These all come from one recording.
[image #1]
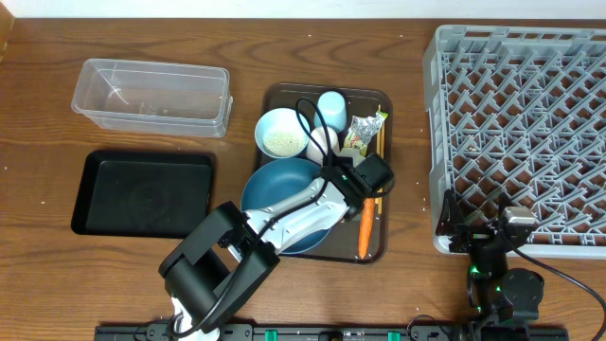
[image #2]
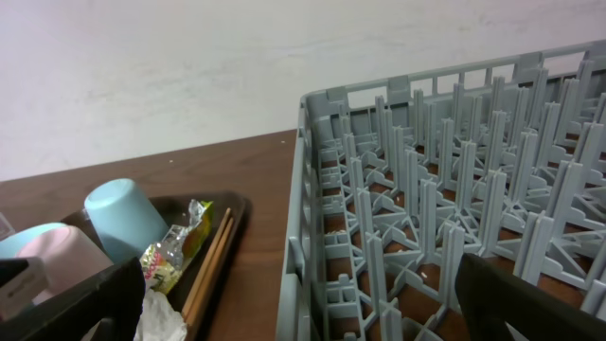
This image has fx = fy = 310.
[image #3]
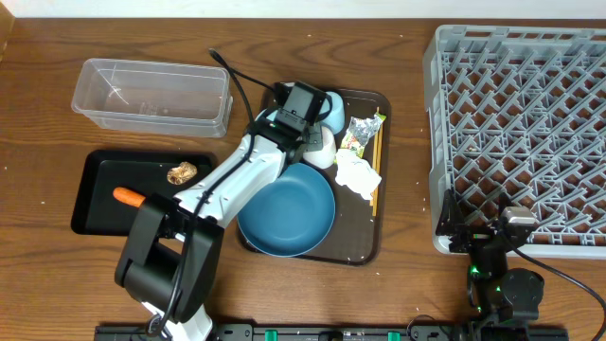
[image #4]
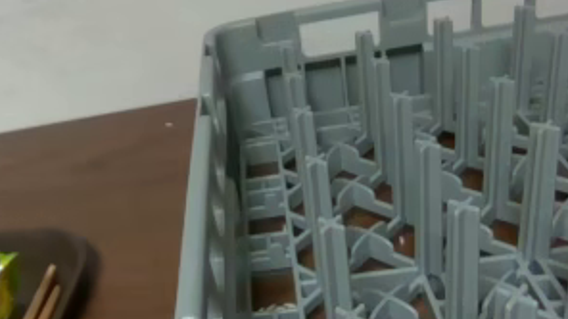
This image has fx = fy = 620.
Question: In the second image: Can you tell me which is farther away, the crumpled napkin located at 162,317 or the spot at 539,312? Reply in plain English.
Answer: The crumpled napkin located at 162,317 is further away.

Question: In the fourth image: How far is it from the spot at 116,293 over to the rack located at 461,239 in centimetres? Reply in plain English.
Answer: Just about 21 cm.

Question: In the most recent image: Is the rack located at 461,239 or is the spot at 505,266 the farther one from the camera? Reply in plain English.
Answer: It would be the spot at 505,266.

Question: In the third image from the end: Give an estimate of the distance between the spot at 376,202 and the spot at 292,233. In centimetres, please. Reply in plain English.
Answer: They're about 17 cm apart.

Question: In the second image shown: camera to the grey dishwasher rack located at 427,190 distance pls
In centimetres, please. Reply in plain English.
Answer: Somewhere near 24 cm.

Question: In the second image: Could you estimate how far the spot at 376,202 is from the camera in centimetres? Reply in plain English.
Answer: It's about 35 cm away.

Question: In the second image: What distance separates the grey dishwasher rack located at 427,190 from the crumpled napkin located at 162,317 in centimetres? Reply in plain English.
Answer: Just about 25 cm.

